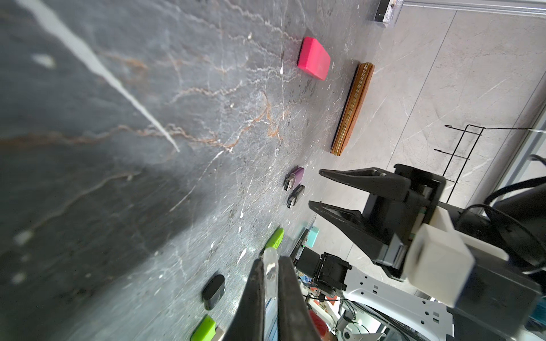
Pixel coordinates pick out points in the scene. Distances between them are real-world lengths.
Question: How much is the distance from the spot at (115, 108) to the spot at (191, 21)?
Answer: 32 mm.

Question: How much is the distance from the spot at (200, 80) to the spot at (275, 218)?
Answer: 181 mm.

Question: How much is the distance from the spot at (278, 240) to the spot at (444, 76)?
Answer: 742 mm.

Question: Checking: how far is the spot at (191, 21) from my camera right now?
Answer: 56 mm.

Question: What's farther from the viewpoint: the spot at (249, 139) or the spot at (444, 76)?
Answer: The spot at (444, 76).

